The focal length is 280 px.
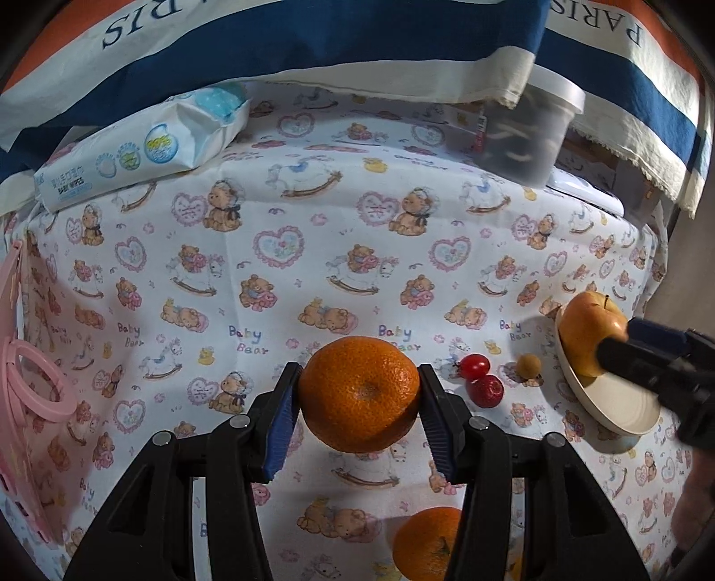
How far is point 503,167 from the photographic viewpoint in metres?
0.19

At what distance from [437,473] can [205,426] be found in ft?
0.54

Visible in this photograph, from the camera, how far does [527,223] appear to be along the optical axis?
198 millimetres

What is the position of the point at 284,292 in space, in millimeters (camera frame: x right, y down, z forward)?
(-56, -4, 210)

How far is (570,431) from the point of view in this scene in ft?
0.54

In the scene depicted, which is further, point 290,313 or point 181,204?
point 290,313

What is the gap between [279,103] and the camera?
230mm

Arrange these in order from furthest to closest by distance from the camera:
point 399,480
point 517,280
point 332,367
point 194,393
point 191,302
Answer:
point 517,280 → point 191,302 → point 194,393 → point 399,480 → point 332,367

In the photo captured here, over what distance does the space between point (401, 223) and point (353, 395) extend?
0.13 metres

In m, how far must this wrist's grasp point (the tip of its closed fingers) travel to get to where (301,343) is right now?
0.11

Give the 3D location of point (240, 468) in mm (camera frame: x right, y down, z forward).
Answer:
(-30, 44, 57)

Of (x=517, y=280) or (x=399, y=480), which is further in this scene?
(x=517, y=280)

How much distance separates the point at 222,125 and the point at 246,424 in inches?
7.09

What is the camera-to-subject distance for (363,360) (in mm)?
100

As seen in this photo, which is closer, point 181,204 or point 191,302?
point 181,204

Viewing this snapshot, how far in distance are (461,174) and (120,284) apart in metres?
0.30

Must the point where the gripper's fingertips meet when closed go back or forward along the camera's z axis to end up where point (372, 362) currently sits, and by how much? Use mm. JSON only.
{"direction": "back", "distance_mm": 31}

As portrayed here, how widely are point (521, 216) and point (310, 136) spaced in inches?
7.86

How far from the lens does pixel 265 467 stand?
64 millimetres

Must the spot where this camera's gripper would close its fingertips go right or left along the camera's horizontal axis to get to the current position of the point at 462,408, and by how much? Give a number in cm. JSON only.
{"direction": "right", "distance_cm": 3.7}

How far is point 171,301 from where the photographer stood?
19.8 cm

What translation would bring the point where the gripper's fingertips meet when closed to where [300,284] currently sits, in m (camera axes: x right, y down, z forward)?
(-0.043, -0.045, 0.078)

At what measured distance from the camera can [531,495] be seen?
5.2 cm

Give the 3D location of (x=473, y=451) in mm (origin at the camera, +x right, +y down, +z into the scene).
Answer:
(35, 45, 67)

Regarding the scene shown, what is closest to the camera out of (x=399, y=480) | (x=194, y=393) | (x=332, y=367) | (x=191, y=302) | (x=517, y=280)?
(x=332, y=367)

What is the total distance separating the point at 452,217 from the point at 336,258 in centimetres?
9.2

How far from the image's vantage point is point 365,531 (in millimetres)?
120
